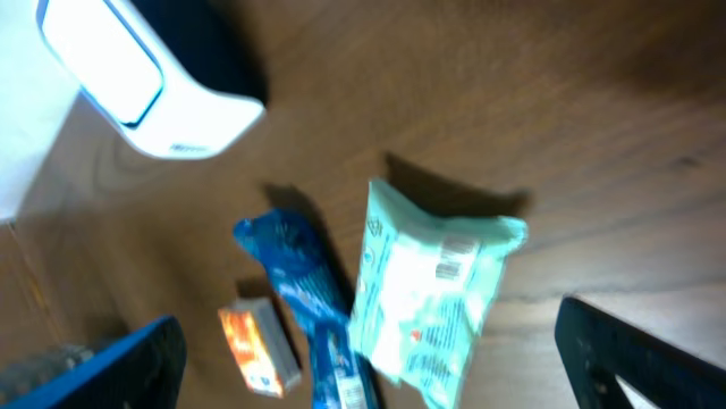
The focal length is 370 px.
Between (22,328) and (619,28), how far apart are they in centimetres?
107.3

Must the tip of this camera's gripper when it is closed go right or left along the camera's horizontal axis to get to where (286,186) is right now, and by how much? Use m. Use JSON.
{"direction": "left", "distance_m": 0.054}

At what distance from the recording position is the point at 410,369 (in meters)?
0.208

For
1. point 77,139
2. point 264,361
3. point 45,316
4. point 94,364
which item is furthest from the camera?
point 45,316

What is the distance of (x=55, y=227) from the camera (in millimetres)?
629

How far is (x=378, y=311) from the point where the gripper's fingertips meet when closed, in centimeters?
11.2

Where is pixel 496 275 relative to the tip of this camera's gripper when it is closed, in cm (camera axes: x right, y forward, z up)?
(6.6, 8.3, 0.0)

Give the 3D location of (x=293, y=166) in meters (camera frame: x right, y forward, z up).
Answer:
(-0.047, 0.263, 0.026)

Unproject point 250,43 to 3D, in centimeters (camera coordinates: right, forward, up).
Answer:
(-7.7, 25.8, 11.2)

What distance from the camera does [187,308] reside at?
1.355 feet

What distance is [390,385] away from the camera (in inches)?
10.21

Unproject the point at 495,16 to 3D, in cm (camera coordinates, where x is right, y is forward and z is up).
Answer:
(6.1, 16.6, 8.4)

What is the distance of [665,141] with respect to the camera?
0.142 metres

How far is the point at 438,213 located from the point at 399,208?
0.027 meters

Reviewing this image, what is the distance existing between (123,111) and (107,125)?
0.724 feet

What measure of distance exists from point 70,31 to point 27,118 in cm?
32.9

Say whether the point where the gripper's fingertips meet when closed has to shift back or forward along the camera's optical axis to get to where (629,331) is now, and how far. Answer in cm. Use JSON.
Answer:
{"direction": "back", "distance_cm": 2.3}

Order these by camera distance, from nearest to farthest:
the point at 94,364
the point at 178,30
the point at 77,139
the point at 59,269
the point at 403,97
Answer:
1. the point at 94,364
2. the point at 403,97
3. the point at 178,30
4. the point at 77,139
5. the point at 59,269

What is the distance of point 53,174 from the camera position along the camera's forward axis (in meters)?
0.567

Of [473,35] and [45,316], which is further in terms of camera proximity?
[45,316]

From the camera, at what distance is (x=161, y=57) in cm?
20.7

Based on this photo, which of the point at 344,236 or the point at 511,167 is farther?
the point at 344,236

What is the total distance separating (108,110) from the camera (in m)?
0.250

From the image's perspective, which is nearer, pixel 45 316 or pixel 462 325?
pixel 462 325

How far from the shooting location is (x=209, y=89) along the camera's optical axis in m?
0.221

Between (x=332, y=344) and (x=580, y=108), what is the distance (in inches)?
7.85

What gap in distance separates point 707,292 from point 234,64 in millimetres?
282
